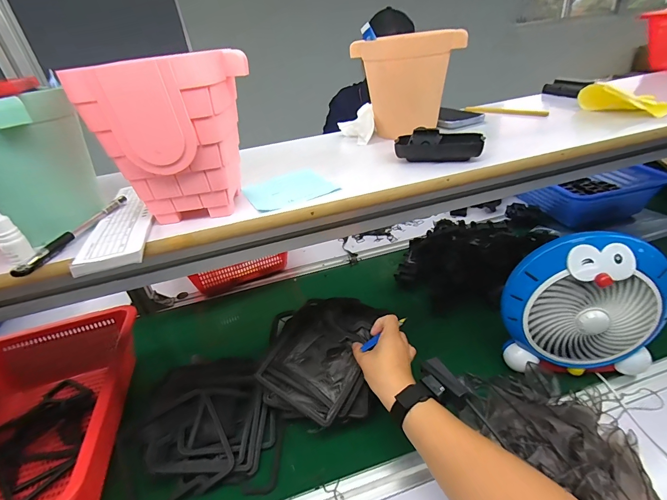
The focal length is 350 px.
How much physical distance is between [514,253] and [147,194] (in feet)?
2.362

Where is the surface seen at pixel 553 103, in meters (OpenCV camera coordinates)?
(0.441, -0.293, 0.693)

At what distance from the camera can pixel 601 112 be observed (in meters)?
0.562

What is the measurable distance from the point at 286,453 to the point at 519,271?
0.457 meters

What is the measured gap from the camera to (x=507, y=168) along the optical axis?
0.436 meters

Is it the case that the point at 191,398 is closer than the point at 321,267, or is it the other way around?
the point at 191,398

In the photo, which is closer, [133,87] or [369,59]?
[133,87]

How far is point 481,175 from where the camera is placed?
432 millimetres

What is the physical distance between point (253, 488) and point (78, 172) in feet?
1.556

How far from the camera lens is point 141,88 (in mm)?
292

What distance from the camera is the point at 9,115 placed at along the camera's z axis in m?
0.299

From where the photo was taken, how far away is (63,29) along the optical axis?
108.3 centimetres

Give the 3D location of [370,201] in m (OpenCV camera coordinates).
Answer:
(0.044, -0.056, 0.404)

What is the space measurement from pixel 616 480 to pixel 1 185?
0.770 metres

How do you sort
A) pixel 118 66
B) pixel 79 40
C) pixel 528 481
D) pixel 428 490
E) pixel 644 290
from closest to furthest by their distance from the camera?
pixel 118 66
pixel 528 481
pixel 428 490
pixel 644 290
pixel 79 40

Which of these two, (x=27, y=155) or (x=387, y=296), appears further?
(x=387, y=296)

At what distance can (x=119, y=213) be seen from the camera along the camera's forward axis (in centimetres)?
40.6

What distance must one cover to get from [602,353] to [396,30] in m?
0.967

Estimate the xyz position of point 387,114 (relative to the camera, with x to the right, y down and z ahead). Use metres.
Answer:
(0.085, -0.214, 0.545)

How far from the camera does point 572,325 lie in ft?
1.748

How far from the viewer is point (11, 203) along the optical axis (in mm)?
336

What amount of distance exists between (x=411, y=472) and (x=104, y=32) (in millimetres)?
1530

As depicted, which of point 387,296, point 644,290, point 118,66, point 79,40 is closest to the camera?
point 118,66
